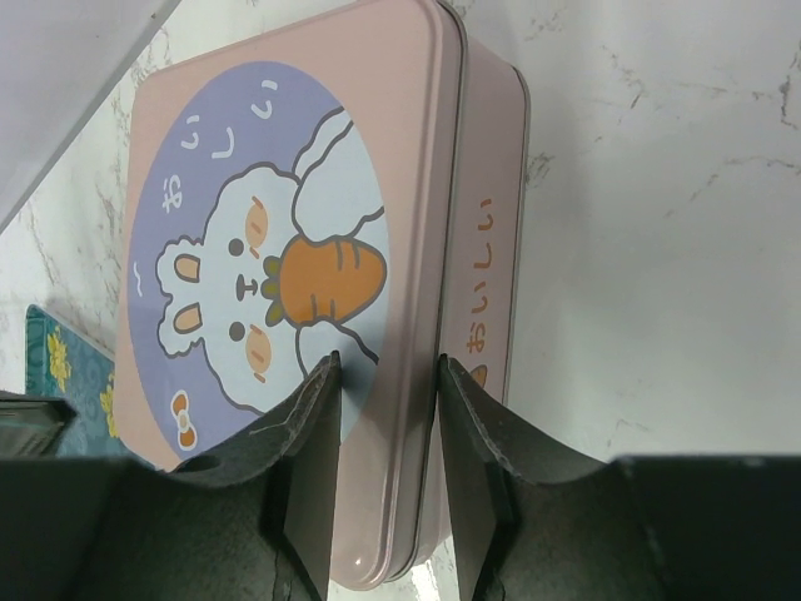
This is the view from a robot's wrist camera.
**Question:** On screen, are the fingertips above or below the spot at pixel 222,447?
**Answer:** In the image, the fingertips are above the spot at pixel 222,447.

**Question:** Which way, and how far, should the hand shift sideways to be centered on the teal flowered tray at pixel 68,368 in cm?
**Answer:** Roughly 30.3 cm left.

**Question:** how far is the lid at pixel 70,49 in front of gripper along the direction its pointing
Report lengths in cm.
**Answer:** 29.8 cm in the pointing direction.

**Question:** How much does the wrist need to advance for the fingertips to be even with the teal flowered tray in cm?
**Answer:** I'd say 16.6 cm.

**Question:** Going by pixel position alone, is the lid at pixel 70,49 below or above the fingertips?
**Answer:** In the photo, the lid at pixel 70,49 is above the fingertips.

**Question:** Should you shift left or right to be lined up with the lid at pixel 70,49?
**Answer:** My answer: left.

